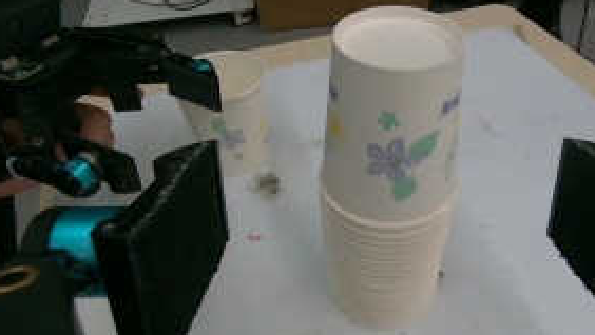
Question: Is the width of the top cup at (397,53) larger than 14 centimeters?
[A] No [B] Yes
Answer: A

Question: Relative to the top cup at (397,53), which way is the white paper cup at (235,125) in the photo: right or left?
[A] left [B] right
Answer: A

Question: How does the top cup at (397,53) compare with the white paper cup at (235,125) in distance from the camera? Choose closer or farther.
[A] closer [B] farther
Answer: A

